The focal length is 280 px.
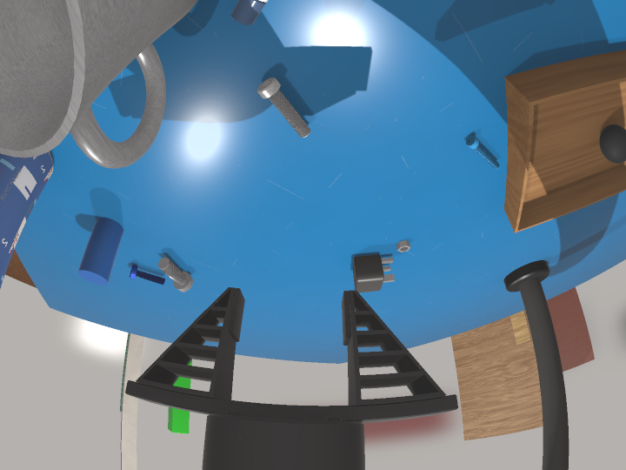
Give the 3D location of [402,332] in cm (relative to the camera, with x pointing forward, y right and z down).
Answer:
(69.3, 23.4, 25.7)

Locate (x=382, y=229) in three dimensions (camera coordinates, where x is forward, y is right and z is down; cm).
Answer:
(27.2, 6.8, -0.6)

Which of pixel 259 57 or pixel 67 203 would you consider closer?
pixel 259 57

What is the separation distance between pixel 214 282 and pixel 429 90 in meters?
0.337

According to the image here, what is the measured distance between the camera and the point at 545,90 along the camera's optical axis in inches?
4.35

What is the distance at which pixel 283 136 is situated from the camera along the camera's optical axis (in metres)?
0.175

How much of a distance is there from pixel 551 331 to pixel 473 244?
234mm

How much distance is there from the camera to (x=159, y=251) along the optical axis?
29.4cm

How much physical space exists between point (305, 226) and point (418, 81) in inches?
6.38

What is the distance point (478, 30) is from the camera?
0.353 feet

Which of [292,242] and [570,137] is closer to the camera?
[570,137]

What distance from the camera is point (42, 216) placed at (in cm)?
22.1

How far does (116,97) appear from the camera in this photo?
13.3 centimetres

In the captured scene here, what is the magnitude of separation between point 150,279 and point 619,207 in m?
0.682

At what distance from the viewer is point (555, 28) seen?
0.303 feet

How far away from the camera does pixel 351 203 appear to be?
23.6 cm

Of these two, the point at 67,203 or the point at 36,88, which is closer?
the point at 36,88

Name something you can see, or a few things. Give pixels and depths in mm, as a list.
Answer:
- bolt [283,105]: 145 mm
- charger [370,272]: 298 mm
- ball [613,144]: 128 mm
- mug [95,65]: 42 mm
- nut [403,246]: 289 mm
- cylinder [101,251]: 217 mm
